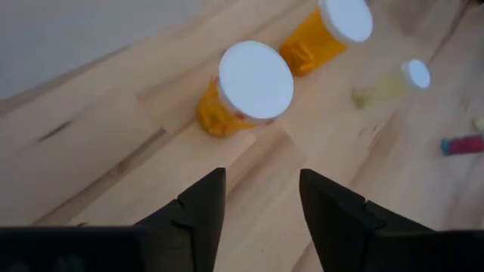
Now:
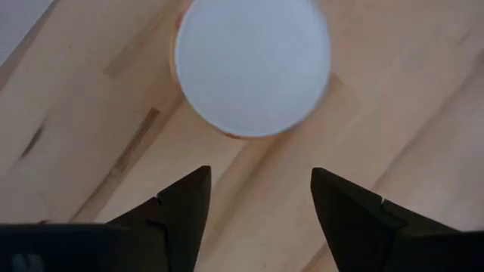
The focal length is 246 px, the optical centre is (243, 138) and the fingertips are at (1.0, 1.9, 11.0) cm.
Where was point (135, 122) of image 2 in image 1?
[145, 135]
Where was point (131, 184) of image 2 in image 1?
[125, 186]
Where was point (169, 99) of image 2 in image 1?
[176, 125]
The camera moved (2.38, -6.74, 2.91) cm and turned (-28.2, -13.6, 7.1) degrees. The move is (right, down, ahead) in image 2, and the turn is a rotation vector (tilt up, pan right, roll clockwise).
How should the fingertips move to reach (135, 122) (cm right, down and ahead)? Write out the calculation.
Match in image 1: (145, 135)
Lens distortion: small
Without the rotation = (145, 135) rotated by (28.2, 13.6, -7.1) degrees = (194, 17)
Parallax in y = 17 - 122 = -105 px
Pixels from centre = 17 - 138 = -121 px
Depth = (focal length · move down - pixels from centre · move ahead) / parallax = (246 · (-6.74) - (-121) · 2.91) / (-105) = (-1658.04 - (-352.11)) / (-105) = -1305.93 / (-105) = 12.4 cm
Right of the camera = (x - centre x) · depth / focal length = (135 - 243) · 12.4 / 246 = -5.4 cm
Down from the camera = (y - centre y) · depth / focal length = (122 - 138) · 12.4 / 246 = -0.8 cm
Offset = (right, down, depth) - fingertips = (-5.4, -0.8, 12.4) - (1.0, 1.9, 11.0) = (-6.4, -2.7, 1.4) cm
Would closing now pinch that exact spot? no
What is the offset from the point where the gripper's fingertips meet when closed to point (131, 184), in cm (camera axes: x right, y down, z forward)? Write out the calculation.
Match in image 1: (125, 186)
Lens distortion: small
Without the rotation = (125, 186) rotated by (28.2, 13.6, -7.1) degrees = (189, 73)
Parallax in y = 73 - 184 = -111 px
Pixels from centre = 73 - 138 = -65 px
Depth = (focal length · move down - pixels from centre · move ahead) / parallax = (246 · (-6.74) - (-65) · 2.91) / (-111) = (-1658.04 - (-189.15)) / (-111) = -1468.89 / (-111) = 13.2 cm
Right of the camera = (x - centre x) · depth / focal length = (131 - 243) · 13.2 / 246 = -6.0 cm
Down from the camera = (y - centre y) · depth / focal length = (184 - 138) · 13.2 / 246 = 2.5 cm
Offset = (right, down, depth) - fingertips = (-6.0, 2.5, 13.2) - (1.0, 1.9, 11.0) = (-7.0, 0.6, 2.2) cm
Would closing now pinch that exact spot? no
